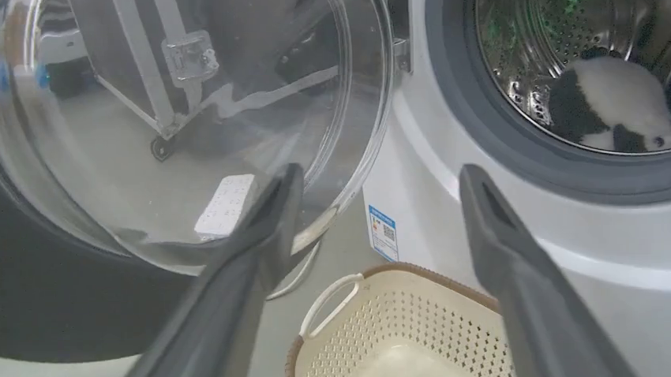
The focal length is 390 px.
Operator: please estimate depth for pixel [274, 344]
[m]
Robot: Somewhere near 0.67m.
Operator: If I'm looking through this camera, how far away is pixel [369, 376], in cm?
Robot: Pixel [369, 376] sits about 59cm away.
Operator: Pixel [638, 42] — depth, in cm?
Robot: Roughly 56cm.
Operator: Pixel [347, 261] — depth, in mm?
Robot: Around 796mm.
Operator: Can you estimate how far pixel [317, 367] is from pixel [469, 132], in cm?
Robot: Roughly 36cm.
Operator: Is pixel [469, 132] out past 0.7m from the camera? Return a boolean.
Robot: False
